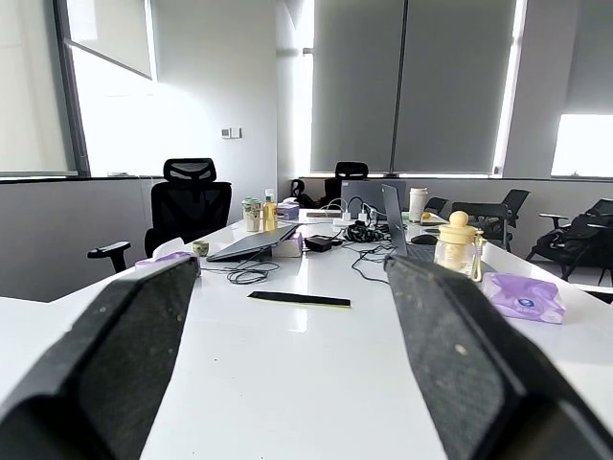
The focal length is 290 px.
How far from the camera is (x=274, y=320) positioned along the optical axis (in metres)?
0.537

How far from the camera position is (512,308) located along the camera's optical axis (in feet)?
1.820

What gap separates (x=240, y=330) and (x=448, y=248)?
467 mm

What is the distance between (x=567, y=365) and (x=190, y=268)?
0.556m

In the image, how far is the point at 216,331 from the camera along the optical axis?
500mm

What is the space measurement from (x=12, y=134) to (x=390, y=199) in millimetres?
1749

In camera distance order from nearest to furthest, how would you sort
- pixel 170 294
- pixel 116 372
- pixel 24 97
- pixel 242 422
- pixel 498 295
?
1. pixel 116 372
2. pixel 170 294
3. pixel 242 422
4. pixel 498 295
5. pixel 24 97

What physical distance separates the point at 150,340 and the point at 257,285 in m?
0.635

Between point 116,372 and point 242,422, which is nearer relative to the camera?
point 116,372

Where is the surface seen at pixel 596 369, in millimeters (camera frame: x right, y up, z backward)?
(423, -174, -405)

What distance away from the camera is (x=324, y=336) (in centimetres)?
48.4

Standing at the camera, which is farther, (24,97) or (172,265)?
(24,97)

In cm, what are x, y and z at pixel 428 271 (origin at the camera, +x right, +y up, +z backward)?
(3.5, -0.7, -7.8)

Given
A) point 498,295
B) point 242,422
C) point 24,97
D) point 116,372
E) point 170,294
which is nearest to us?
point 116,372

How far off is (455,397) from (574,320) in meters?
0.692

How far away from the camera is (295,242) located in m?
0.908

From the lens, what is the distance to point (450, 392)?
2.62 inches

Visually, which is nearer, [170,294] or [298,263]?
[170,294]

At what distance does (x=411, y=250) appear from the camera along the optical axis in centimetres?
97.7

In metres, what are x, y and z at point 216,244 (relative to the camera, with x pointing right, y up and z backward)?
(-0.296, 0.007, -1.059)

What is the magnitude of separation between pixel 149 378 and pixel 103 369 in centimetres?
1.8

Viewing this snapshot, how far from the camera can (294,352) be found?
44.4 centimetres

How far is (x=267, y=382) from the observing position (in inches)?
14.87
